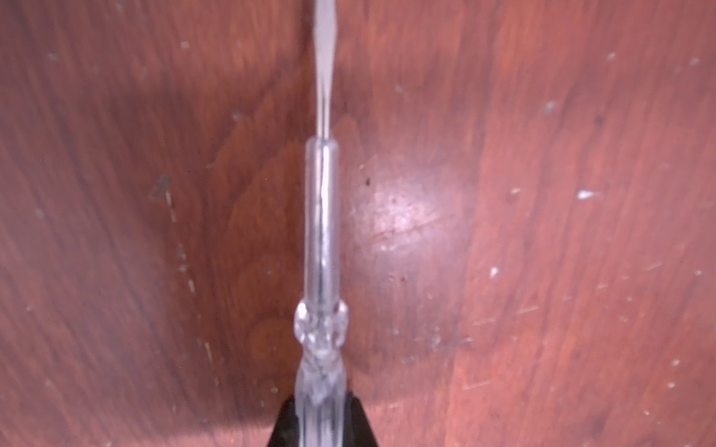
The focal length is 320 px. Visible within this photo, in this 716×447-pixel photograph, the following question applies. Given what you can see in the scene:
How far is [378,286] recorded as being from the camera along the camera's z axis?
0.276 ft

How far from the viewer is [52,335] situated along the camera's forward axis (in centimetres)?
6.9

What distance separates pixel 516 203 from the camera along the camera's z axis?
85 millimetres

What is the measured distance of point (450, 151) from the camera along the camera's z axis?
0.075 metres

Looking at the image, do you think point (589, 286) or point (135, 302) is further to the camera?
point (589, 286)

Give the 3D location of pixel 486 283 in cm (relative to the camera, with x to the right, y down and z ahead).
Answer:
(3.4, 1.6, 9.3)

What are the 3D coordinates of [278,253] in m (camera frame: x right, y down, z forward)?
(-0.019, 0.007, 0.074)

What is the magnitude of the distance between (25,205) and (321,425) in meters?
0.082

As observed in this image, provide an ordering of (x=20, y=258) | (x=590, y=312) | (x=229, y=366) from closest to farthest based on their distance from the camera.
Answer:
(x=20, y=258) < (x=229, y=366) < (x=590, y=312)

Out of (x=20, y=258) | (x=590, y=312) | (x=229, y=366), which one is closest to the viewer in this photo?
(x=20, y=258)

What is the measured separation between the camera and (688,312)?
11.8cm

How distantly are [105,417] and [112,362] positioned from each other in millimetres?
20

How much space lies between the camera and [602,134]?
83 mm

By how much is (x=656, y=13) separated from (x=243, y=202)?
9.3cm

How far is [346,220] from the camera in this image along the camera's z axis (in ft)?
0.245

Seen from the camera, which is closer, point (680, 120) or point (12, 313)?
point (12, 313)

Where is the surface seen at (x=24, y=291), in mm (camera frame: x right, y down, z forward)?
(-74, 14, 63)

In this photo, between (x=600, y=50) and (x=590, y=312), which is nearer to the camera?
(x=600, y=50)

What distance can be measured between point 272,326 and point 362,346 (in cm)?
2.6

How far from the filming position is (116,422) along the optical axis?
0.272 feet

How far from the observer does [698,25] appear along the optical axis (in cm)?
7.7

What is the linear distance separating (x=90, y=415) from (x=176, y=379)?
0.087 feet

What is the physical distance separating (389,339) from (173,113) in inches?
2.96
